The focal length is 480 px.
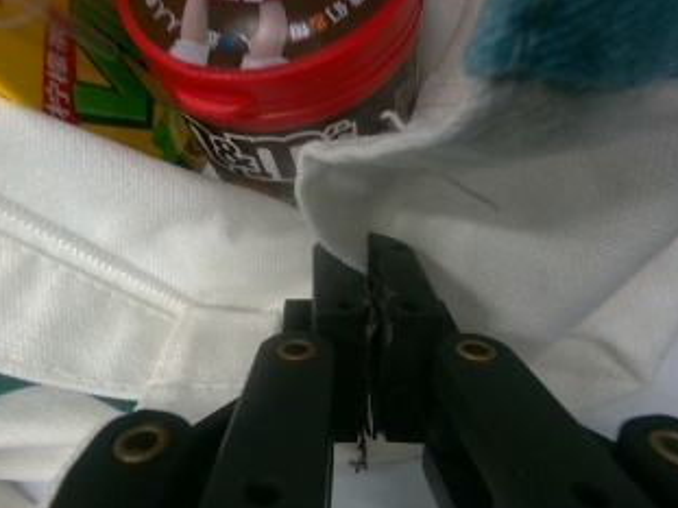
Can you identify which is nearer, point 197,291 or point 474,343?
point 474,343

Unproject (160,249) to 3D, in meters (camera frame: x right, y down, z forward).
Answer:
(-0.040, -0.001, 0.104)

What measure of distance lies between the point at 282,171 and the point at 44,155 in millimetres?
46

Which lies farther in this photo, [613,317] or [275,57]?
[613,317]

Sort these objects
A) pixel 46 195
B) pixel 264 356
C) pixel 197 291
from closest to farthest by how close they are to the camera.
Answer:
pixel 264 356
pixel 46 195
pixel 197 291

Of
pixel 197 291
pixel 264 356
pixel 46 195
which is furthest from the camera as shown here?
pixel 197 291

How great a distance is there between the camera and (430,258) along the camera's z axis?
0.339 feet

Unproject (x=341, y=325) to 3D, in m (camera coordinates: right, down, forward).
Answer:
(0.000, 0.012, 0.079)

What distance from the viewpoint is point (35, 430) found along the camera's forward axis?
103 mm

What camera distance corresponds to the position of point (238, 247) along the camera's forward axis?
0.109 metres

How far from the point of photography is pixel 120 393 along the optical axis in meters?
0.103

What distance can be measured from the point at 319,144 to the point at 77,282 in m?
0.059

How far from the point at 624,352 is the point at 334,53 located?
87 millimetres

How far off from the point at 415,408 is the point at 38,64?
0.328 ft

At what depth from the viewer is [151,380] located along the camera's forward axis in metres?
0.101

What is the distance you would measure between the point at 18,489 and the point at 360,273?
0.355 feet

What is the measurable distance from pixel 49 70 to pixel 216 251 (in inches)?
2.04

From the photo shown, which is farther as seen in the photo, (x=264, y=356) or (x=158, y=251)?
(x=158, y=251)

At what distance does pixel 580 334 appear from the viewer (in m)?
0.108

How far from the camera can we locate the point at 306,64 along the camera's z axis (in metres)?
0.085

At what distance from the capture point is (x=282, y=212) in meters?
0.113

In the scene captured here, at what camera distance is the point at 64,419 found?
10.5cm

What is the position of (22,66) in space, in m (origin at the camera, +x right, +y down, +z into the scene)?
(-0.063, -0.037, 0.090)
